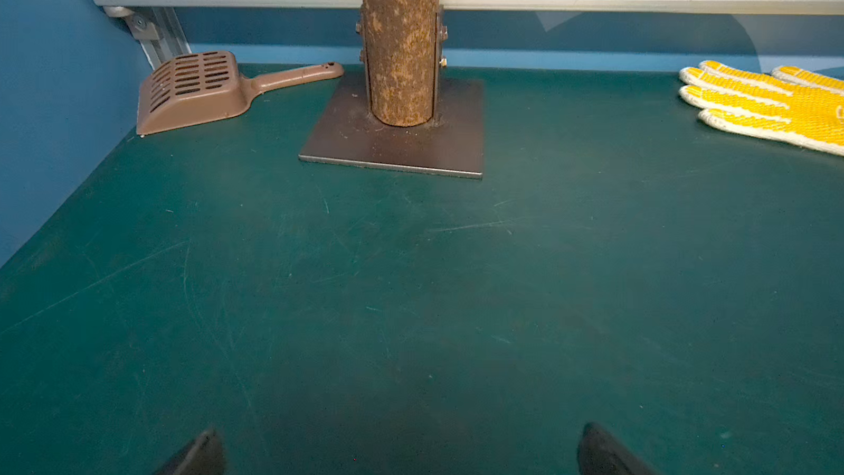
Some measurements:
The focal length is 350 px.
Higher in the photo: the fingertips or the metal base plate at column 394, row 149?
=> The metal base plate at column 394, row 149 is higher in the photo.
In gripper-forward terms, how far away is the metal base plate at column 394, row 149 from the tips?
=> Close to 8.1 in.
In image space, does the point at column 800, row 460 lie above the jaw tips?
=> No.
